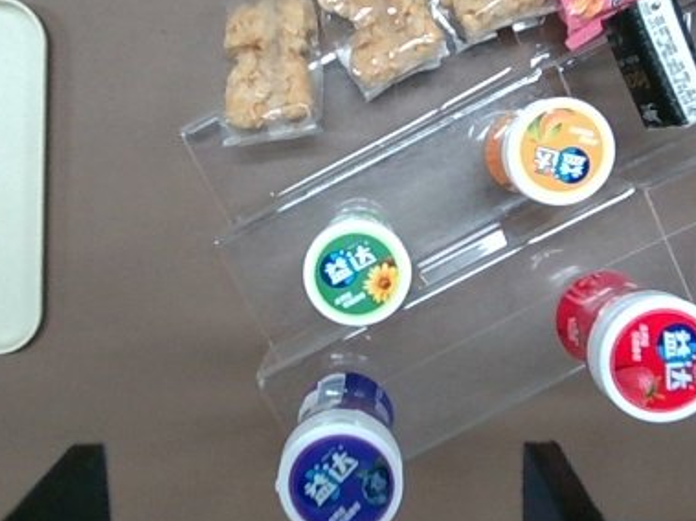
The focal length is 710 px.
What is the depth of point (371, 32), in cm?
48.2
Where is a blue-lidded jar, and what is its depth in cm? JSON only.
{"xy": [342, 470], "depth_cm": 30.1}
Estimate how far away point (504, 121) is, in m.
0.395
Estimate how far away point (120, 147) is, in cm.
53.1
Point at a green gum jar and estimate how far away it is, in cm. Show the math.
Location: (359, 270)
Edge pixels: (325, 226), (388, 317)
Apparent size = √((388 − 325)² + (317 − 226)²) = 111 px
True size ≈ 5.7 cm
Depth = focal length × true size / apparent size = 710 × 5.7 / 111 = 36.5 cm
